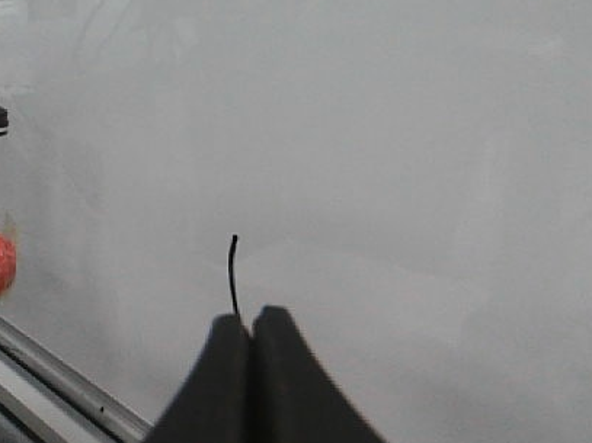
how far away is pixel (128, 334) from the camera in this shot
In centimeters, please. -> around 37.6 cm
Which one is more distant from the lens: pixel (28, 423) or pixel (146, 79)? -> pixel (28, 423)
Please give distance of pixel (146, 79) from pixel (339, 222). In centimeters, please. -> around 11.2 cm
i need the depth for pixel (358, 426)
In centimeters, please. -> around 8.2 cm
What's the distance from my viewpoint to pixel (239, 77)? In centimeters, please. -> around 26.4 cm
